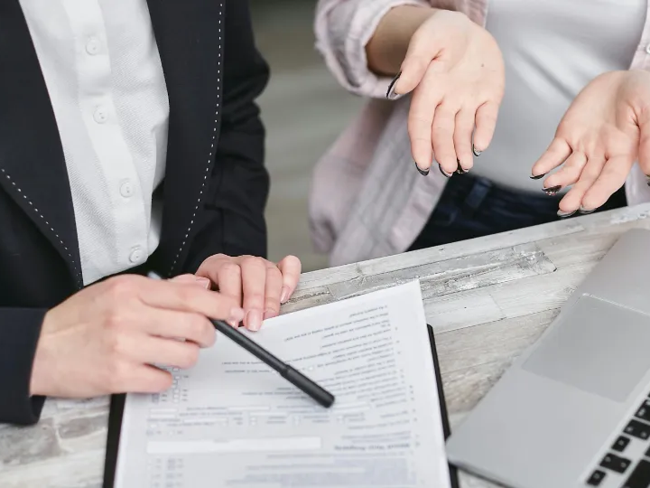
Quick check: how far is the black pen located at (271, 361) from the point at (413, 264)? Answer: 17.5 centimetres
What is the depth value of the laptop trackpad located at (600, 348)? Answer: 85.9 centimetres
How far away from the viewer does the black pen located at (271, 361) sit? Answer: 83.1 centimetres
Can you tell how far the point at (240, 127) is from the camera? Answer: 113.8 centimetres
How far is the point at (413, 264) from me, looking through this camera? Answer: 96.2 centimetres
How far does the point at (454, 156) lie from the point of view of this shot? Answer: 92.5 centimetres
